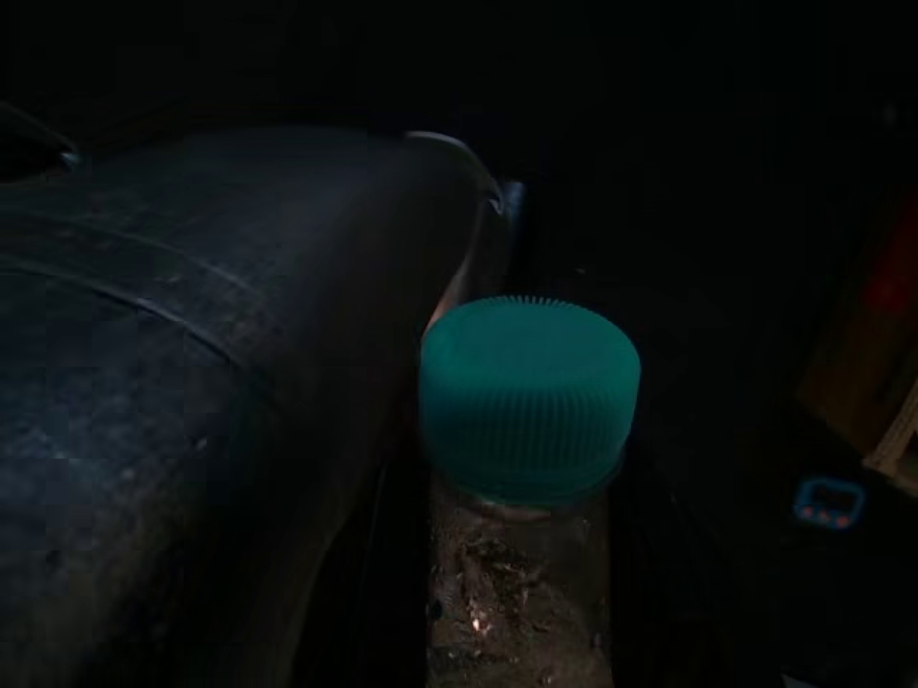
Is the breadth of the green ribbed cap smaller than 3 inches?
Yes
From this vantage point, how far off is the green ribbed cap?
2.7 inches
